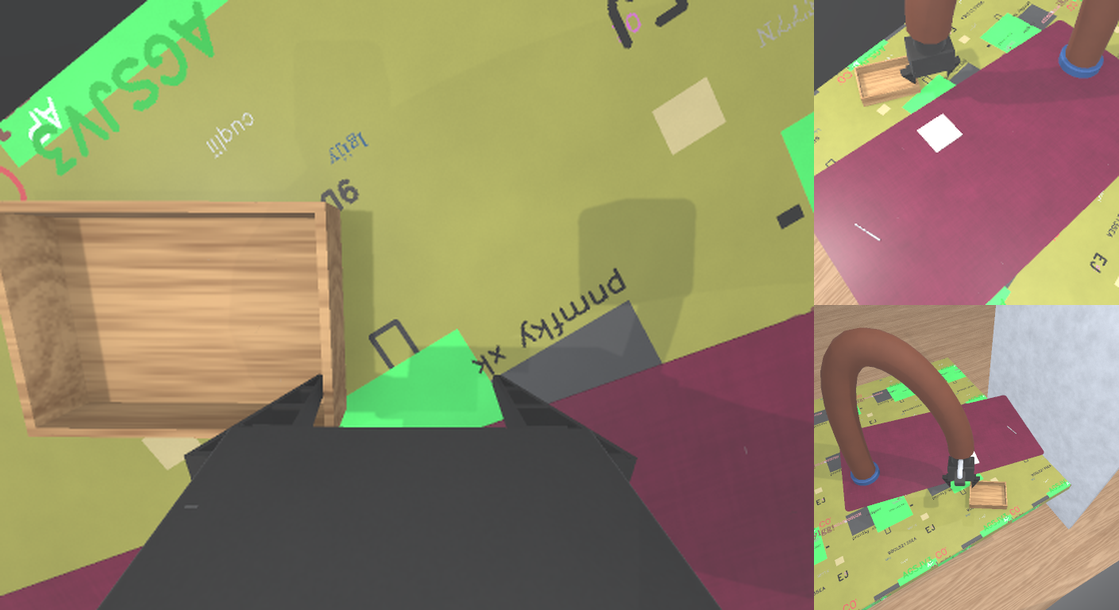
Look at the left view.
The gripper should point straight at the tray. How far must it move in each in-plane direction? Roughly is fine. Don't use digits.
=> left ten centimetres, then up two centimetres
